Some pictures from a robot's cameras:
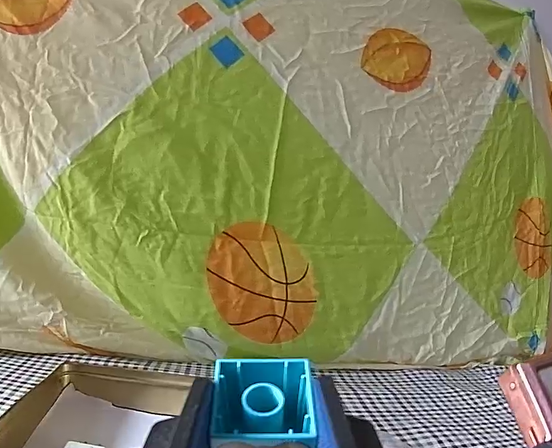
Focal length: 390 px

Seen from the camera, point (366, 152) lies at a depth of 542 millimetres.
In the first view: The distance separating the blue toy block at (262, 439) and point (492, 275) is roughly 650 millimetres.
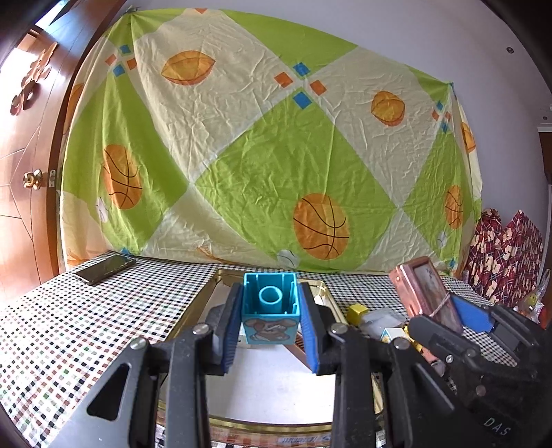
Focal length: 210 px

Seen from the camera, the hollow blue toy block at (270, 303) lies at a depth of 112 millimetres.
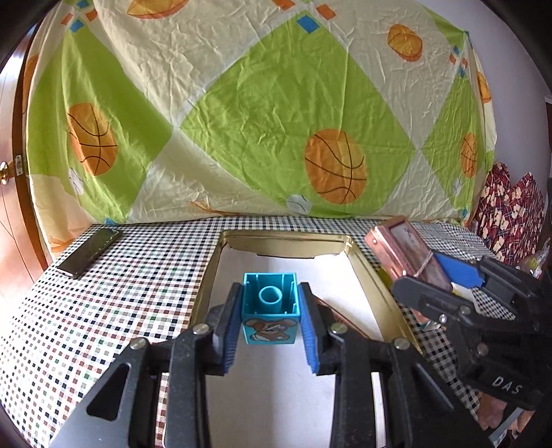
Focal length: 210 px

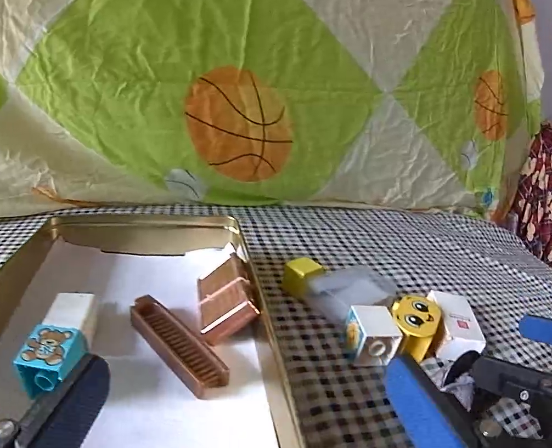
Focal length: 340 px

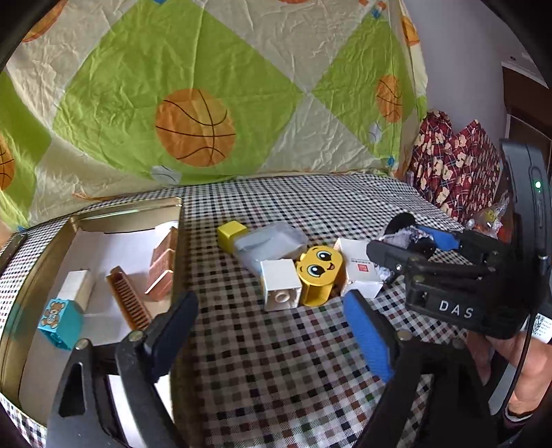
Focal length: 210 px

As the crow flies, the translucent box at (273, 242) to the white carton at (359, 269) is 104 millimetres.
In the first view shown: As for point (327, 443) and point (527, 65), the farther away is point (527, 65).
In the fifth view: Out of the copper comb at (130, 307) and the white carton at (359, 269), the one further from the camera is the white carton.
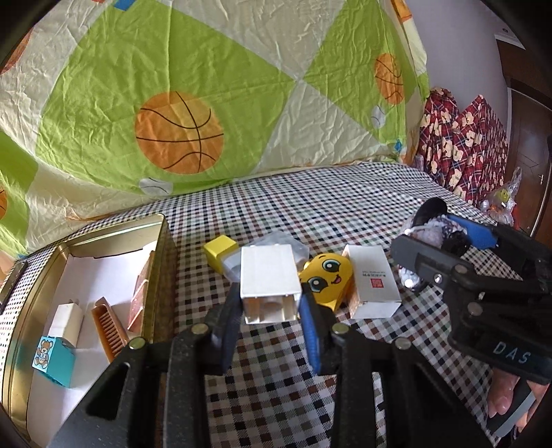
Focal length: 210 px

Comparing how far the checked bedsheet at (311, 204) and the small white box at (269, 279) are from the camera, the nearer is the small white box.
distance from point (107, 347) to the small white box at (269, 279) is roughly 154 millimetres
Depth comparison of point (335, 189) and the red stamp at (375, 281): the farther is point (335, 189).
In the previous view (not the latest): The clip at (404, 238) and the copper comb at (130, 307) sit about 250 millimetres from each other.
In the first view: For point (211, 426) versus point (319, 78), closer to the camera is point (211, 426).
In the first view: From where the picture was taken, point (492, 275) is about 612 millimetres away.
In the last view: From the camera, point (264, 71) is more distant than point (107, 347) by 182 millimetres.
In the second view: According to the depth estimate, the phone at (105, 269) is 353 millimetres from the camera.
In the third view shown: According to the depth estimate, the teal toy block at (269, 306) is 112 millimetres from the camera.
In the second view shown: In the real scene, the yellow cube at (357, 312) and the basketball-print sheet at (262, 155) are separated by 372 millimetres, point to point.
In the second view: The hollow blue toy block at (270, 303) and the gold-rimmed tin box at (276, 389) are 133 millimetres apart.
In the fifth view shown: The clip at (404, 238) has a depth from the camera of 156 millimetres.
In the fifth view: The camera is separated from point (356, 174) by 550 millimetres.
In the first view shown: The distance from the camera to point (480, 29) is 632 millimetres.
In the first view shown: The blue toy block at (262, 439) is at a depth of 97 millimetres.
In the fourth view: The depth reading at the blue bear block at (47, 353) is 144 millimetres.
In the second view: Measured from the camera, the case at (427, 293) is 107 millimetres away.
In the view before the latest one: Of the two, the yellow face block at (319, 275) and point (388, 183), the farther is point (388, 183).
